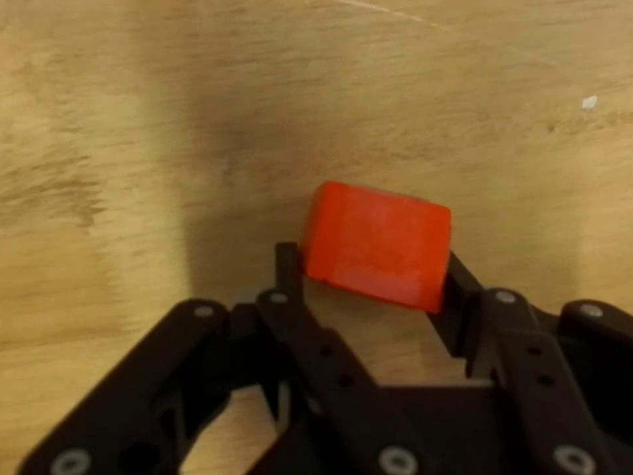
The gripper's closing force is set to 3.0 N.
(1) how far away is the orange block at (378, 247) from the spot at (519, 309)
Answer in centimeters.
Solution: 4.0
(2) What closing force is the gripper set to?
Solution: 3.0 N
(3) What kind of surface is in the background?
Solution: A light wooden surface
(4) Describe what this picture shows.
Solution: A black two-fingered gripper holds a bright red-orange block above a light wooden surface.
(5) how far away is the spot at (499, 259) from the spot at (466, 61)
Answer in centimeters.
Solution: 7.2
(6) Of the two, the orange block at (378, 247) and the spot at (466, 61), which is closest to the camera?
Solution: orange block at (378, 247)
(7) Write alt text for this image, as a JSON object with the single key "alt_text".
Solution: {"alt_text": "A black robotic gripper holding a red-orange block over a wood-grain surface"}
